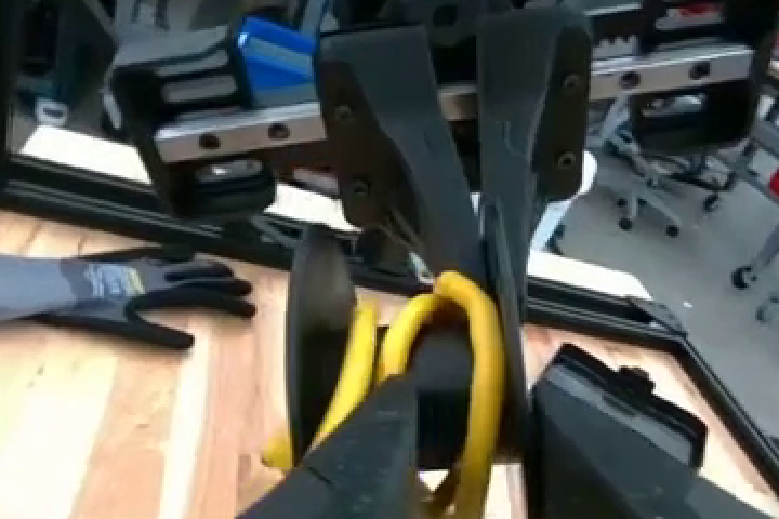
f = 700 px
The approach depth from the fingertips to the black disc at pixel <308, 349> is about 0.008 meters.
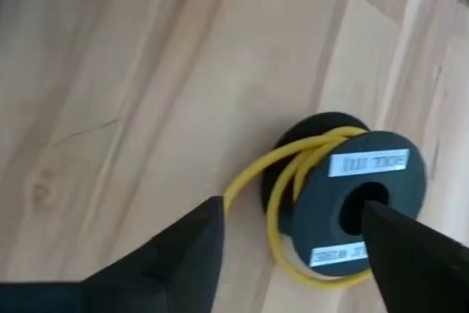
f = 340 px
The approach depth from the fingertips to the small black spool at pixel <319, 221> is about 0.023 meters.
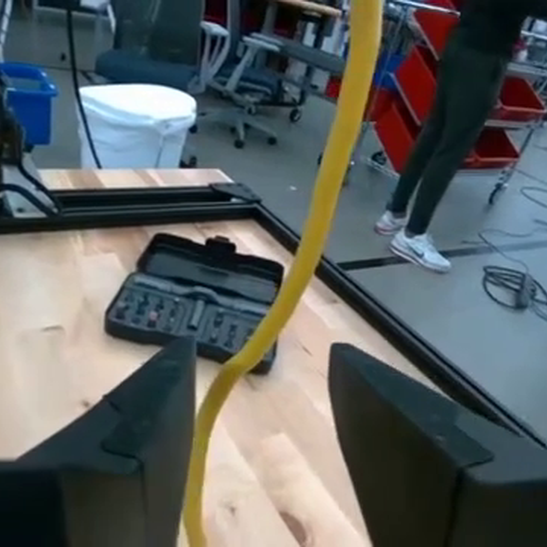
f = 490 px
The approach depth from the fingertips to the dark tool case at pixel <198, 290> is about 0.353 meters.
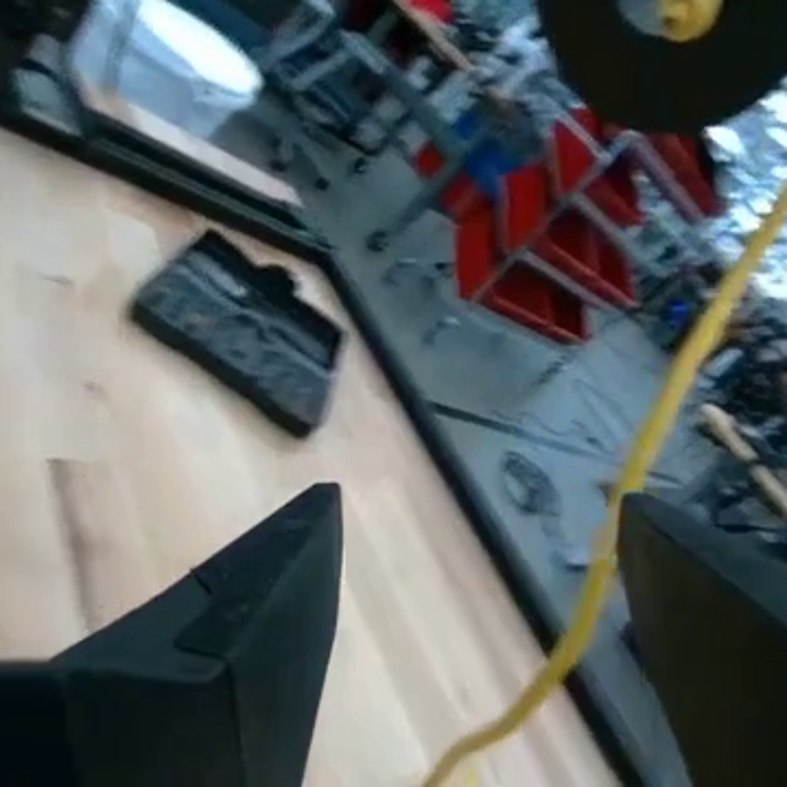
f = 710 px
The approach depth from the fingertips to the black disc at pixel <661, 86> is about 0.081 meters.
